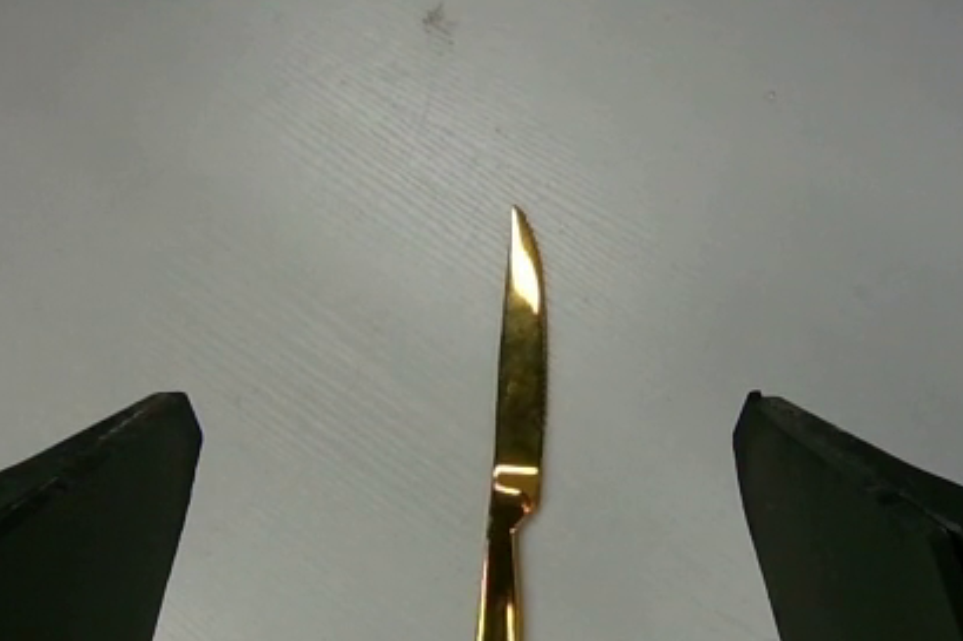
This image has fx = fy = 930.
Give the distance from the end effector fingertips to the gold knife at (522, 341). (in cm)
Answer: approx. 21cm
